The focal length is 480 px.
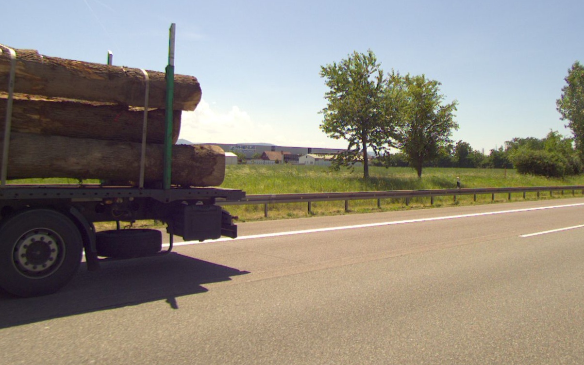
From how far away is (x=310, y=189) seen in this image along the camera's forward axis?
68.6 ft

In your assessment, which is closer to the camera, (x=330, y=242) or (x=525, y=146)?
(x=330, y=242)

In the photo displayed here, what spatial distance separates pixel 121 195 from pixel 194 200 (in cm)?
121

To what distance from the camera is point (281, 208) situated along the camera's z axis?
17704mm

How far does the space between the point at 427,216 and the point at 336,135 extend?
40.3 feet

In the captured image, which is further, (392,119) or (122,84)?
(392,119)

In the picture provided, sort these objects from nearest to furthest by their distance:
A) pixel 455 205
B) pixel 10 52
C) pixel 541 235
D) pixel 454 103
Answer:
pixel 10 52, pixel 541 235, pixel 455 205, pixel 454 103

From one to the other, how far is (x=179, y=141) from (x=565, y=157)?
44109 millimetres

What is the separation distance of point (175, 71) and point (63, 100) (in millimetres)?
1717

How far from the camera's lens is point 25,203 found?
20.0 feet

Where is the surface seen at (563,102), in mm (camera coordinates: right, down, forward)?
(31295, -8946, 55940)

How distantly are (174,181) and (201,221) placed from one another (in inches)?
38.9

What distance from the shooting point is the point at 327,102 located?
80.3 ft

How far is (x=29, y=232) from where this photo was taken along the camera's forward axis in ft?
20.1

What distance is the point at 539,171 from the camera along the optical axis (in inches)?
1738

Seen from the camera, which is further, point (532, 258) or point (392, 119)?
point (392, 119)

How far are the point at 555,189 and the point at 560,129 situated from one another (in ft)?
73.4

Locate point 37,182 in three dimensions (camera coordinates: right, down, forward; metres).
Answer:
(-3.62, 0.00, 6.80)

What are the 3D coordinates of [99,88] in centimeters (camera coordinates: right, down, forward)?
(-253, -118, 625)

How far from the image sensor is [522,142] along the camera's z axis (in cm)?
4570

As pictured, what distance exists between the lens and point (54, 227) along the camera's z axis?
583cm

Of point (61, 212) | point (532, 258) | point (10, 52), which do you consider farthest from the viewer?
point (532, 258)

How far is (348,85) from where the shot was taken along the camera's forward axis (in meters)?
27.7
